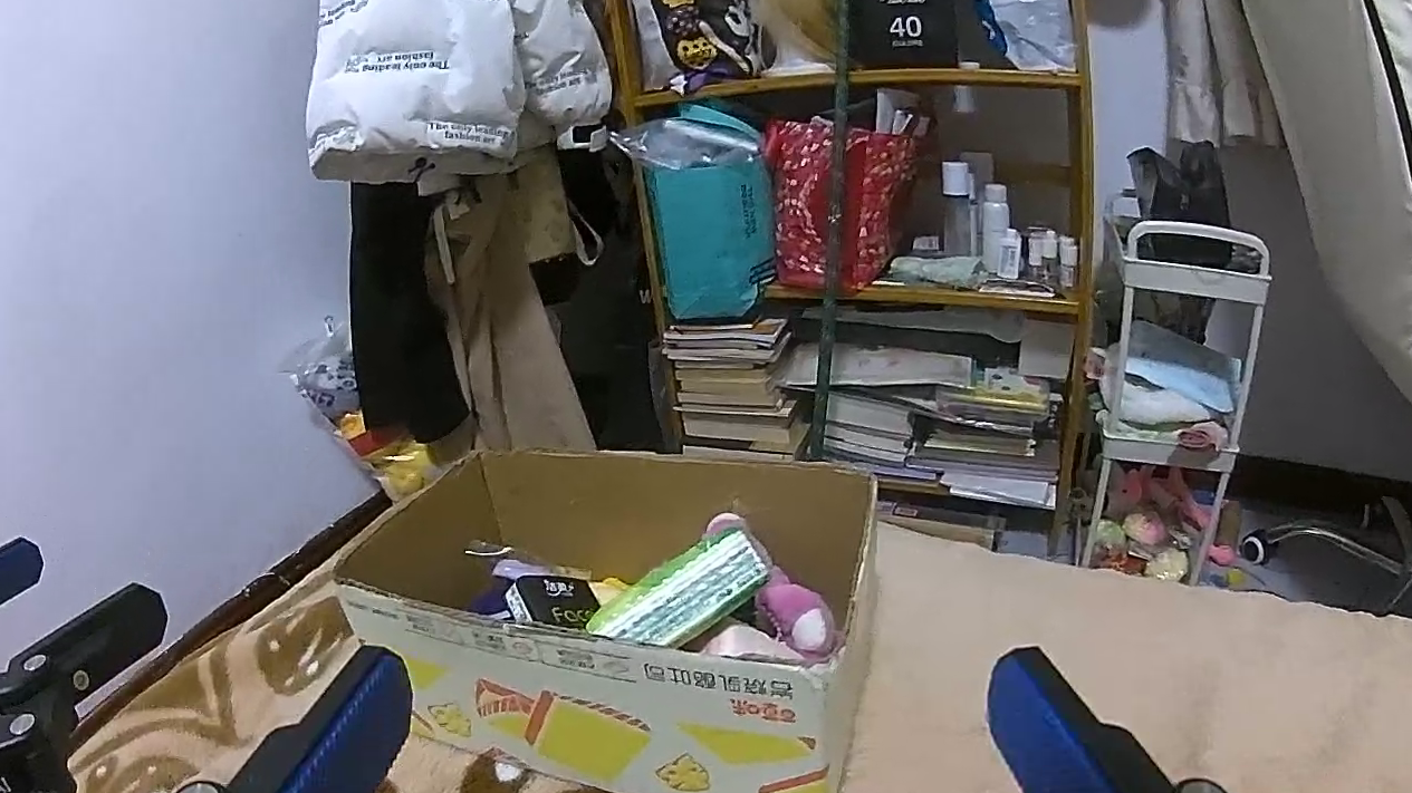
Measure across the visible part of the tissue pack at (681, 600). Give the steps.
Physical span: about 3.2 cm
Edges: (659, 566), (703, 634)
Apparent span = sqrt((703 - 659)^2 + (634 - 566)^2) = 81 px
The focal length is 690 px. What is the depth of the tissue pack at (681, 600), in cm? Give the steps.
Depth = focal length * physical span / apparent span = 690 * 3.2 / 81 = 27.3 cm
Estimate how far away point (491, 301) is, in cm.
110.5
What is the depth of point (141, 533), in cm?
90.4
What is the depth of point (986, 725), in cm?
31.5
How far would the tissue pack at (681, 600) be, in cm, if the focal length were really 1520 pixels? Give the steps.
Depth = focal length * physical span / apparent span = 1520 * 3.2 / 81 = 60.0 cm
